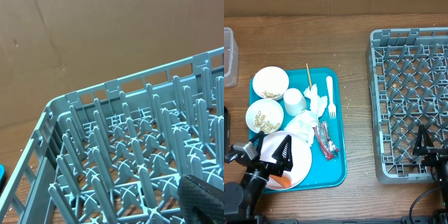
how far till the fingertips are even with the rack seen at (166, 156)
Report lengths in centimetres.
approximately 18.4 cm
left or right of the gripper, the rack seen at (166, 156)?
right
